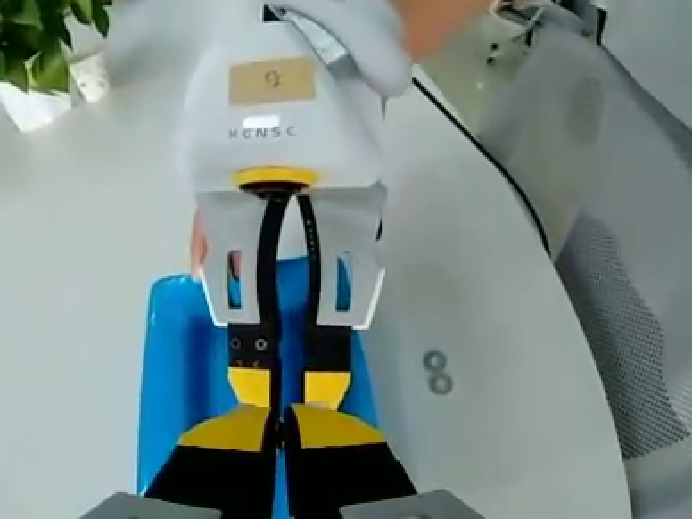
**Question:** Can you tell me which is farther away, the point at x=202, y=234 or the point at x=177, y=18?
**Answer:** The point at x=177, y=18

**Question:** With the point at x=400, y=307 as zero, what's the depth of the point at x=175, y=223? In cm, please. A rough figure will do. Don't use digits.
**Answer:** Five centimetres

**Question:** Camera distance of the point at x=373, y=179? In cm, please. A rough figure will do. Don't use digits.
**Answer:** Thirteen centimetres

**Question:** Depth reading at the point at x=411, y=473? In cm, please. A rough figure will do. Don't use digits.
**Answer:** Twenty centimetres

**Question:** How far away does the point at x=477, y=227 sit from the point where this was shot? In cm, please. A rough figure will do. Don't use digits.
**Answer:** Thirty-two centimetres

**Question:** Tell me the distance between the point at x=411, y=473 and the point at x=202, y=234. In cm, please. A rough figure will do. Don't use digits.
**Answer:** Eighteen centimetres

